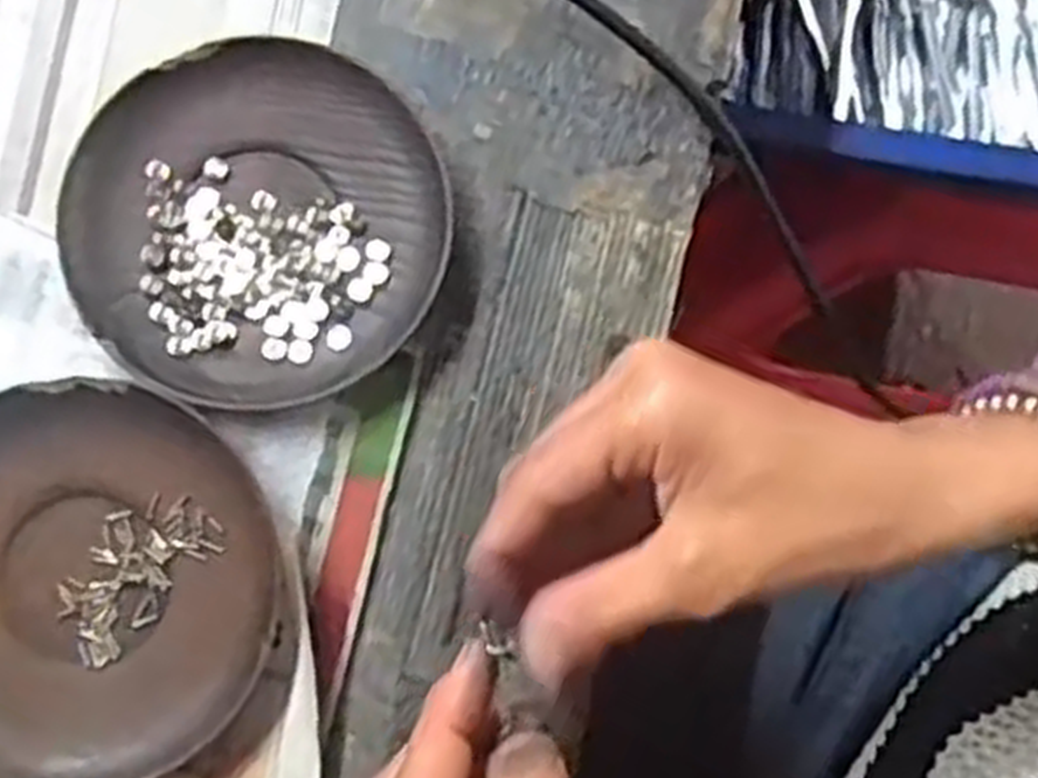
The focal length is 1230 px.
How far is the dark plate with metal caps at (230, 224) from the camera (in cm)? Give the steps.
Edge pixels: (55, 224), (454, 224)
Actual size ≈ 12.4 cm
Size in pixels = 454 − 55 = 399 px
Distance from the camera = focal length × actual size ÷ size in pixels = 1230 × 12.4 ÷ 399 = 38.2 cm
